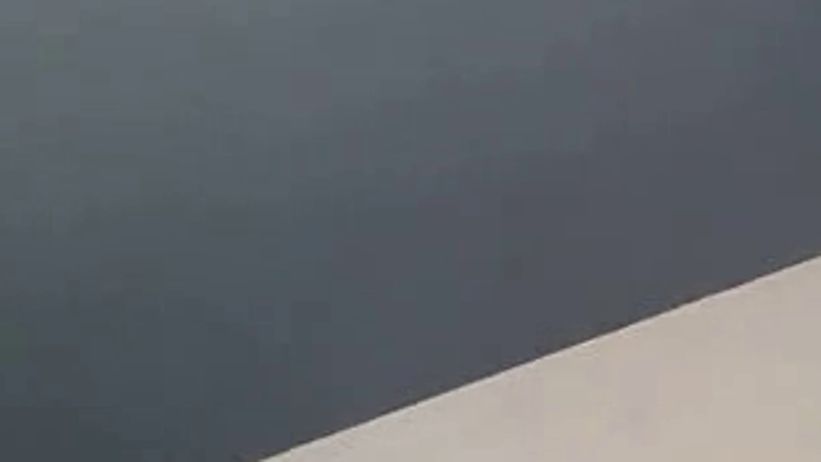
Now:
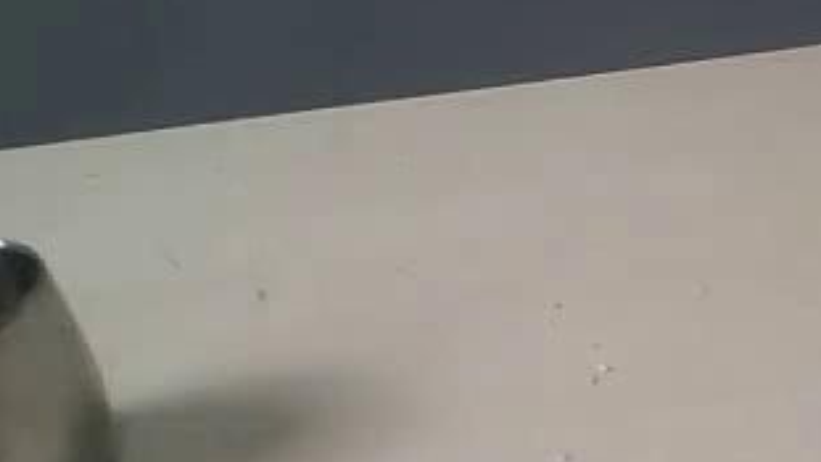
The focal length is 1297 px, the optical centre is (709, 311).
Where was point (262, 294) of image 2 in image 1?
out of view
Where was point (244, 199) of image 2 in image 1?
out of view
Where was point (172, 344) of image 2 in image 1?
out of view
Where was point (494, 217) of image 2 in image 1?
[676, 453]
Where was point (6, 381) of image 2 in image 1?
out of view
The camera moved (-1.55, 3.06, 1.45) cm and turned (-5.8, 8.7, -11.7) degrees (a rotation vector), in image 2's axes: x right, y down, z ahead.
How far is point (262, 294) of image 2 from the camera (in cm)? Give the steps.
In image 1: out of view, so can't triangulate
Depth by eye ~ 49.5 cm
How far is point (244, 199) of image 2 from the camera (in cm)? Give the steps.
In image 1: out of view, so can't triangulate
Depth by eye ~ 56.1 cm
